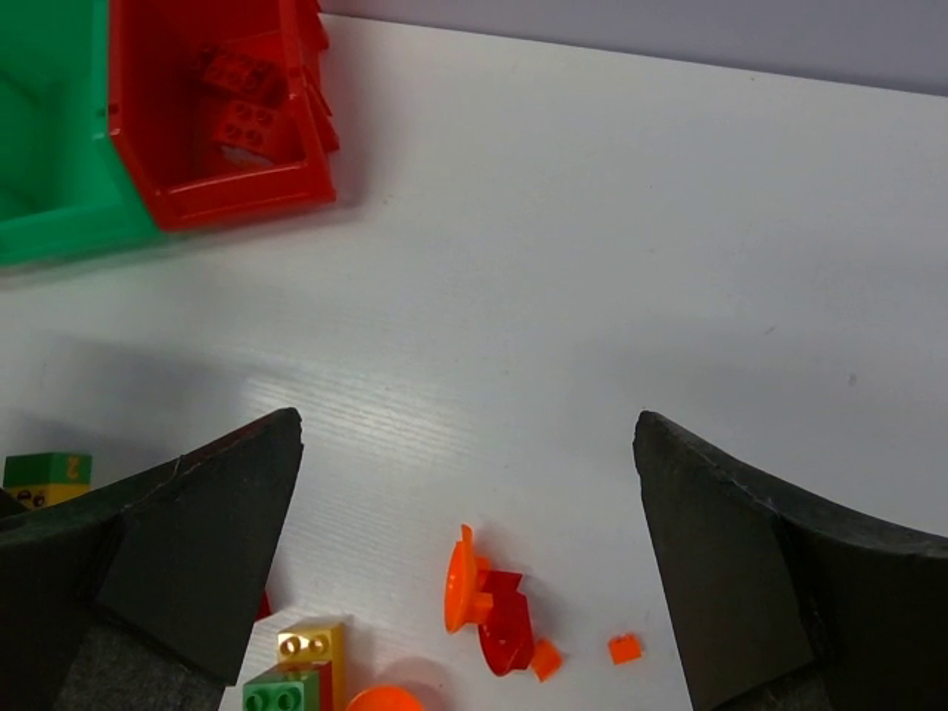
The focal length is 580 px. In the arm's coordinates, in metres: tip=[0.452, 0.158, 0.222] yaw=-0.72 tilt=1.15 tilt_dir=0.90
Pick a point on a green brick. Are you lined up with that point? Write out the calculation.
Green brick: at (291, 688)
Where the gripper would land if lowered vertically: (519, 477)
Error right in the picture ≈ -0.109 m
Error up in the picture ≈ -0.103 m
Picture right, in the arm's axes = (cos(yaw), sin(yaw)) = (cos(-0.72), sin(-0.72)) = (0.752, -0.659)
Picture up, in the arm's axes = (-sin(yaw), cos(yaw)) = (0.659, 0.752)
Move = error right × picture right + error up × picture up = -0.109 × (0.752, -0.659) + (-0.103) × (0.659, 0.752) = (-0.150, -0.006) m
Target = tip + move = (0.452, 0.158) + (-0.150, -0.006) = (0.302, 0.152) m
Length of the move = √((-0.150)² + (-0.006)²) = 0.150 m
Lined up (within 0.02 m)? 0.150 ≥ 0.02, so no
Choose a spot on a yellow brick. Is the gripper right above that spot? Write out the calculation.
Yellow brick: at (307, 640)
Where the gripper would land if lowered vertically: (519, 477)
Error right in the picture ≈ -0.116 m
Error up in the picture ≈ -0.089 m
Picture right, in the arm's axes = (cos(yaw), sin(yaw)) = (cos(-0.72), sin(-0.72)) = (0.752, -0.659)
Picture up, in the arm's axes = (-sin(yaw), cos(yaw)) = (0.659, 0.752)
Move = error right × picture right + error up × picture up = -0.116 × (0.752, -0.659) + (-0.089) × (0.659, 0.752) = (-0.146, 0.010) m
Target = tip + move = (0.452, 0.158) + (-0.146, 0.010) = (0.306, 0.168) m
Length of the move = √((-0.146)² + 0.010²) = 0.146 m
Lined up (within 0.02 m)? 0.146 ≥ 0.02, so no
